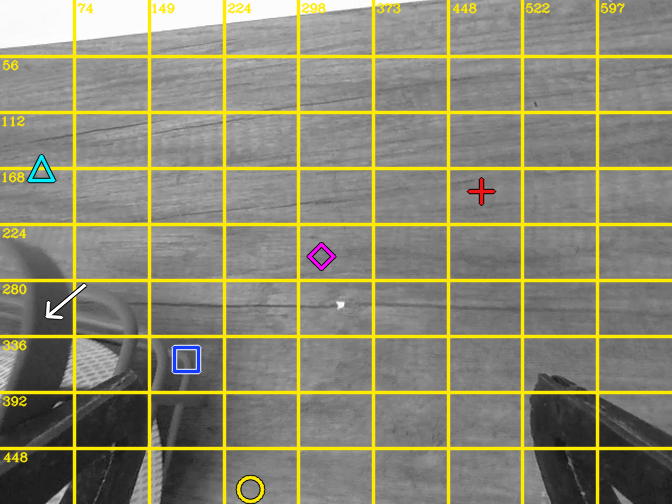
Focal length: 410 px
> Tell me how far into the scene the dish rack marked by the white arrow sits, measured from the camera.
around 0.077m
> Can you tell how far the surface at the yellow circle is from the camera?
around 0.164m
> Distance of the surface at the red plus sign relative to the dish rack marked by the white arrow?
around 0.163m
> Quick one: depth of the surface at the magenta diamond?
around 0.187m
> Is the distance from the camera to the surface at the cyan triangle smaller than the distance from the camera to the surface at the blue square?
nope
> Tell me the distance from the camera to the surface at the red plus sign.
around 0.181m
